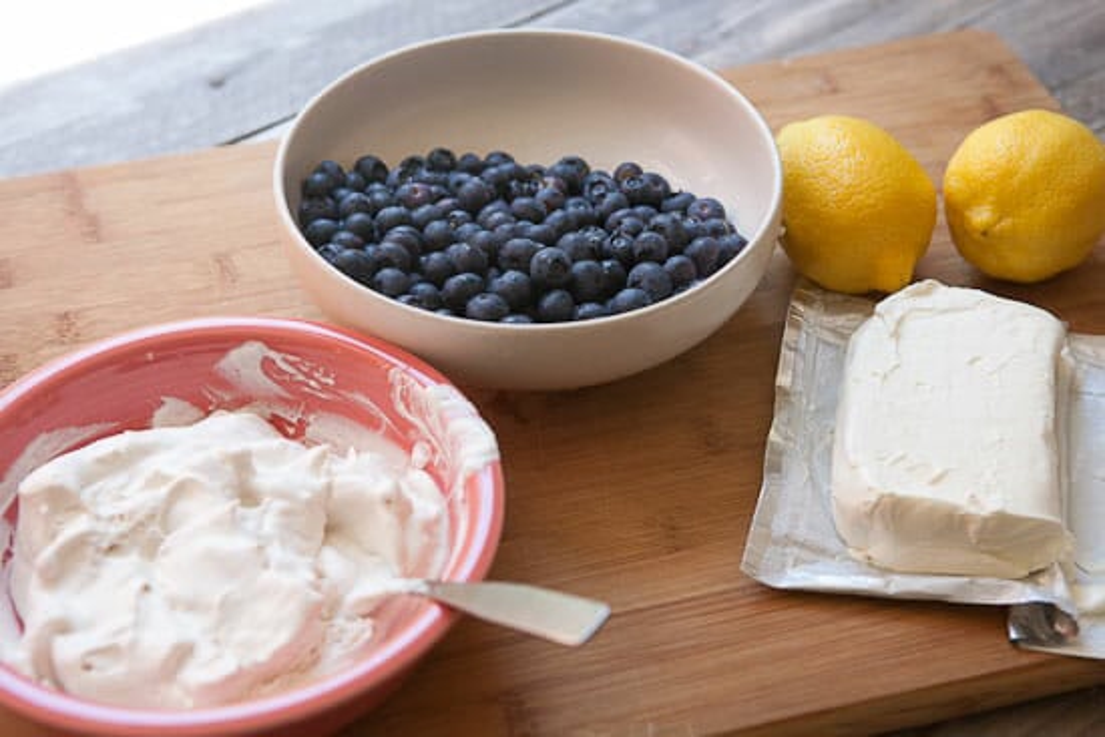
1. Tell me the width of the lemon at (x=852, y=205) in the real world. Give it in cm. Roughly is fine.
For the lemon at (x=852, y=205), the width is 6 centimetres.
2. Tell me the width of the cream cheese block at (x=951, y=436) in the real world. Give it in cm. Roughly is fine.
For the cream cheese block at (x=951, y=436), the width is 7 centimetres.
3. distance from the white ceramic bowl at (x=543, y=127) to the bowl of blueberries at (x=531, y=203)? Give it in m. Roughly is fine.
As the crow flies, the white ceramic bowl at (x=543, y=127) to the bowl of blueberries at (x=531, y=203) is 0.09 metres.
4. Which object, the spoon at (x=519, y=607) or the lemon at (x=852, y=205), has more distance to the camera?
Out of the spoon at (x=519, y=607) and the lemon at (x=852, y=205), the one further from the camera is the lemon.
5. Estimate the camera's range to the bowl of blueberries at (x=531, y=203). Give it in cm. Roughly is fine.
In camera coordinates, the bowl of blueberries at (x=531, y=203) has a depth of 76 centimetres.
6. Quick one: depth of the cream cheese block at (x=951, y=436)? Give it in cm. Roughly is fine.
The cream cheese block at (x=951, y=436) is at a depth of 70 centimetres.
